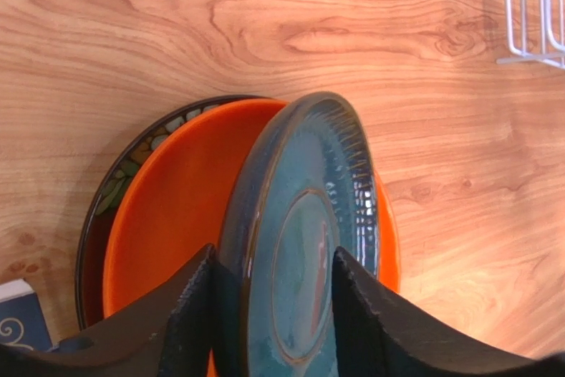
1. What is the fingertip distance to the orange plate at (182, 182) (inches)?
2.3 in
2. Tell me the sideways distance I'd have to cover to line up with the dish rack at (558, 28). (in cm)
right by 25.1 cm
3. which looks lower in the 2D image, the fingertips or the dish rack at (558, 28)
the fingertips
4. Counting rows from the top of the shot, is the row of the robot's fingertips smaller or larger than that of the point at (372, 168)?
larger
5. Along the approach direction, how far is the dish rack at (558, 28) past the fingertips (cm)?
30.4 cm
